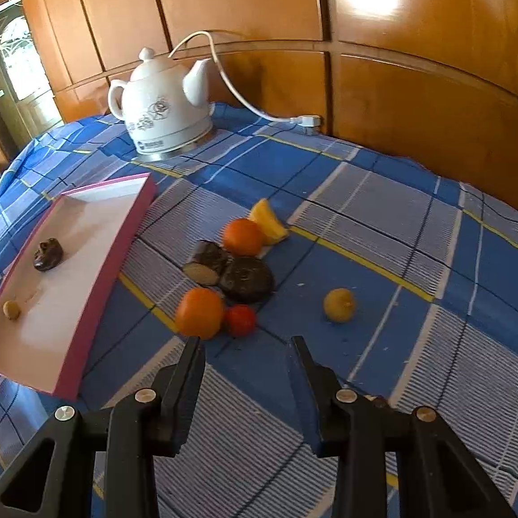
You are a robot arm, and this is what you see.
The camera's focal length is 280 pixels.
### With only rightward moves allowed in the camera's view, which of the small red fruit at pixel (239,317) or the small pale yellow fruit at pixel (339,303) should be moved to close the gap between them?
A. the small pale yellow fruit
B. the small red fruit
B. the small red fruit

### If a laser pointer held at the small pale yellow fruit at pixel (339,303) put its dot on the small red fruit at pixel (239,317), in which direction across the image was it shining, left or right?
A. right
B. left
B. left

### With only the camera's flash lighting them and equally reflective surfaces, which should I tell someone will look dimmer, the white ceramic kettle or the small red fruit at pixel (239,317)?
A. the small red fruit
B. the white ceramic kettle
B. the white ceramic kettle

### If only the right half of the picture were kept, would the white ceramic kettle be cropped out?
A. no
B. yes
B. yes

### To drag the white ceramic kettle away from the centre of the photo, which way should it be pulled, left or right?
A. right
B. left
B. left

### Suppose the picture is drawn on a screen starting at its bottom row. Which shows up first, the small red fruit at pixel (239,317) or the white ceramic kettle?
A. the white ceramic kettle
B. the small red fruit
B. the small red fruit

